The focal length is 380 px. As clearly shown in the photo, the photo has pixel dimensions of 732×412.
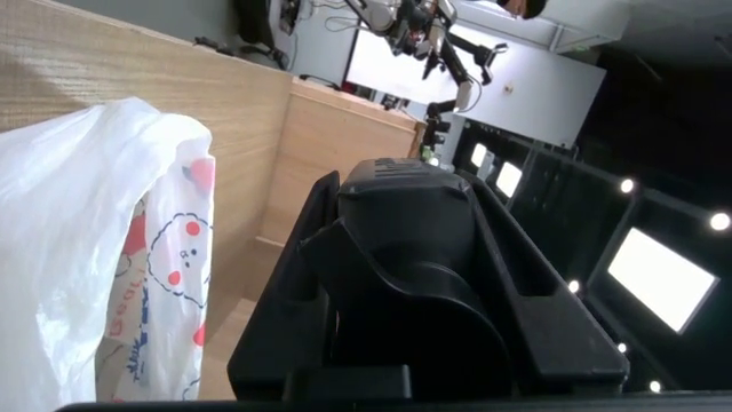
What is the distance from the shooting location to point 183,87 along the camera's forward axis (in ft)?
1.174

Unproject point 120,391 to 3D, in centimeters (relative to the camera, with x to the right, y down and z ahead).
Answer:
(-22.2, 17.1, 33.5)

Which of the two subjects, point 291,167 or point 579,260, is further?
point 579,260

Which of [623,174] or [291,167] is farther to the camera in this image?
[623,174]

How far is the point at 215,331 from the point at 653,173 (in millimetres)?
4662

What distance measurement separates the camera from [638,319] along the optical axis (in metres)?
3.475

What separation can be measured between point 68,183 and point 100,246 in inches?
1.34

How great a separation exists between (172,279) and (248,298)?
533 millimetres

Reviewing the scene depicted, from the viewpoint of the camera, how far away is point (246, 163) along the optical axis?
587mm

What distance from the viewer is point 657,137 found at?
12.905ft

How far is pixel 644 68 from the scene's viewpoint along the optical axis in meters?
4.188

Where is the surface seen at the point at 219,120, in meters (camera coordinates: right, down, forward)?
(-0.177, -0.103, 0.453)

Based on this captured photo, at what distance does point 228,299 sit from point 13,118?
1.829ft

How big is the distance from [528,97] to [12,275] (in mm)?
5143

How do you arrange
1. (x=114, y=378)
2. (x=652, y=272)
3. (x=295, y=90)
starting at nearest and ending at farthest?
(x=114, y=378) → (x=295, y=90) → (x=652, y=272)

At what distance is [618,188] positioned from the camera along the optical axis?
410.4 cm

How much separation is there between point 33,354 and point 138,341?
169 millimetres

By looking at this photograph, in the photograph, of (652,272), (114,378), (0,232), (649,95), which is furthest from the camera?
(649,95)

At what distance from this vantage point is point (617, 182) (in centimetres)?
414.6

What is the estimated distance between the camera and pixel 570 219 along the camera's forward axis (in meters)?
4.697

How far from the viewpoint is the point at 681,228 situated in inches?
133.33

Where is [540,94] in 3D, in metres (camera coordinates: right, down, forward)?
(2.196, -1.374, 4.576)

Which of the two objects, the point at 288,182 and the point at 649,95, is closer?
the point at 288,182
